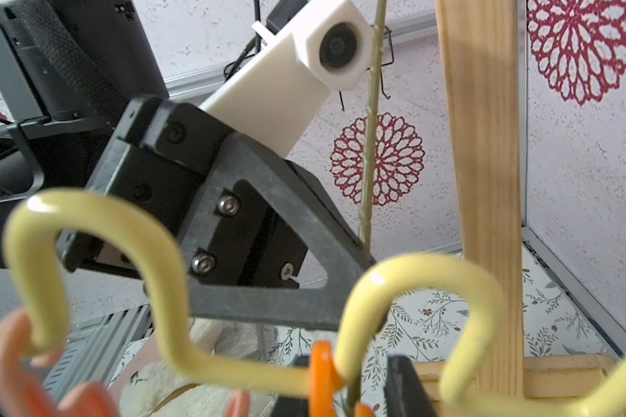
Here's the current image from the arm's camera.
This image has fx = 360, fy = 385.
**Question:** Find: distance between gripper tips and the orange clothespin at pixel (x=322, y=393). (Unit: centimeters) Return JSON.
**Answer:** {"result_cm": 3.2}

